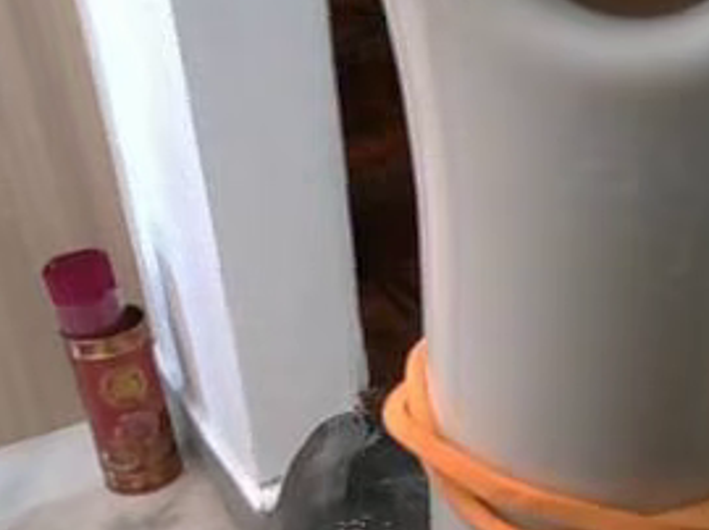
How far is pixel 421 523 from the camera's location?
0.070 meters

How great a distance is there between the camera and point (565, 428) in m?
0.057

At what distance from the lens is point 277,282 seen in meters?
1.093

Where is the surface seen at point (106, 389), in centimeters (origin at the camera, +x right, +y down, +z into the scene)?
(-29.5, 15.2, 131.0)

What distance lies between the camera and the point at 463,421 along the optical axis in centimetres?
6.1

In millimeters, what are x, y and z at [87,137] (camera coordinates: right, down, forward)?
(-332, -156, 1419)

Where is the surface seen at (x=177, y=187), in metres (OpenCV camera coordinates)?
(-0.176, -0.075, 1.121)

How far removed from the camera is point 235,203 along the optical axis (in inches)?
41.20

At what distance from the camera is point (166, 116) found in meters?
1.081

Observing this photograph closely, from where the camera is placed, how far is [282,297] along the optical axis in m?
1.103

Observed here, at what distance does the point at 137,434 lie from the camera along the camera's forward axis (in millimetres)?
1340

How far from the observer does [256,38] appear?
99.9 centimetres
